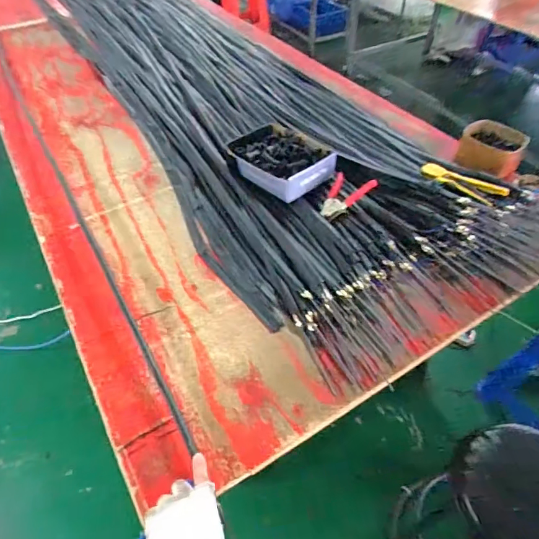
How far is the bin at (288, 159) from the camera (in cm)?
115.1
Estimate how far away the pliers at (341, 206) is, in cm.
103.5
